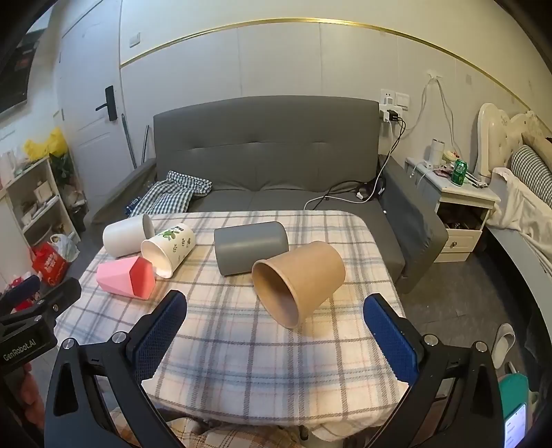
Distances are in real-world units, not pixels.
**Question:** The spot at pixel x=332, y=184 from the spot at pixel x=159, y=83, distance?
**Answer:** 1098mm

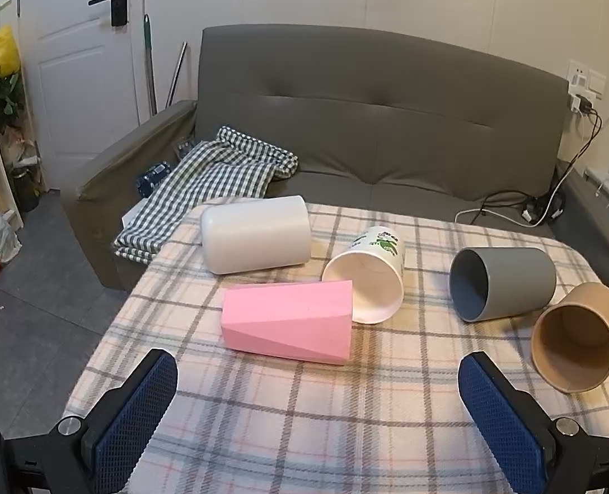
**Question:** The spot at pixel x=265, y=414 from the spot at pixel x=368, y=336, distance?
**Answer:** 112mm

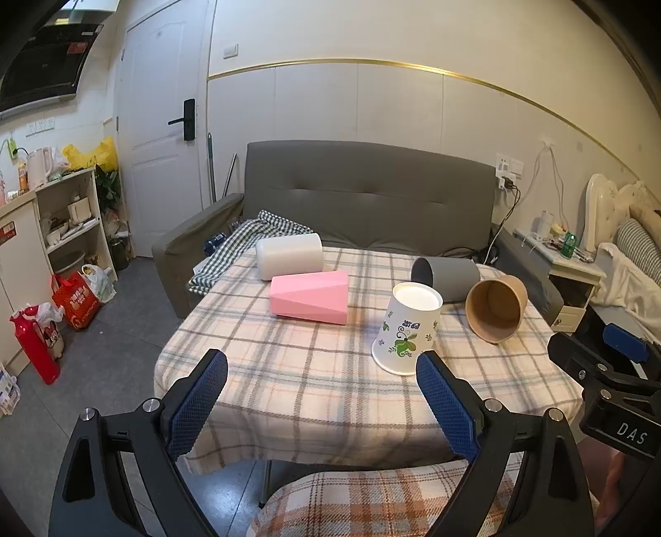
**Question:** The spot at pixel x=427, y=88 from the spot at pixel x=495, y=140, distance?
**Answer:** 397mm

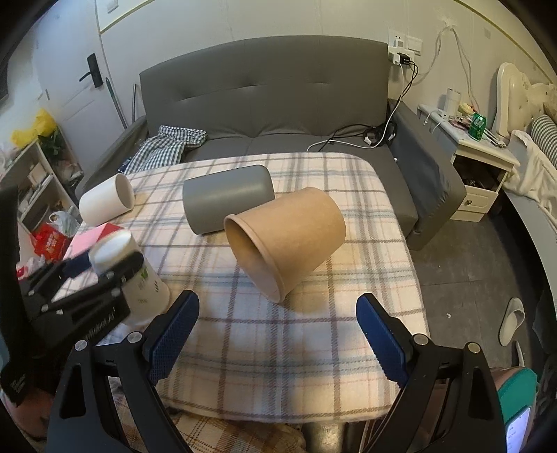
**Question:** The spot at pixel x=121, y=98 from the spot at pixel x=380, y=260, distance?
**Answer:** 1423mm

